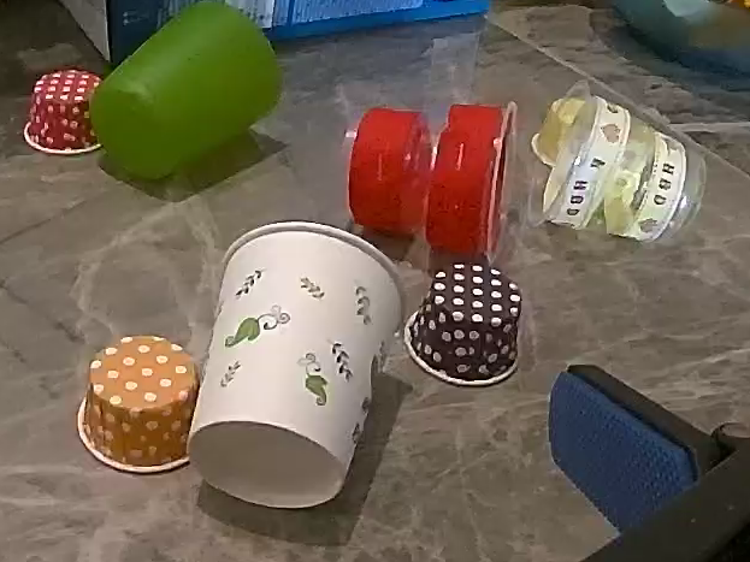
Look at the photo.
> If you set aside whichever of the white paper cup at (307, 300) and the green cup at (200, 82) is farther from the camera, is the white paper cup at (307, 300) what remains?
1. no
2. yes
2
> If this image were projected onto a see-through screen, is the green cup at (200, 82) on the right or left for viewers on the projector's side?
1. right
2. left
2
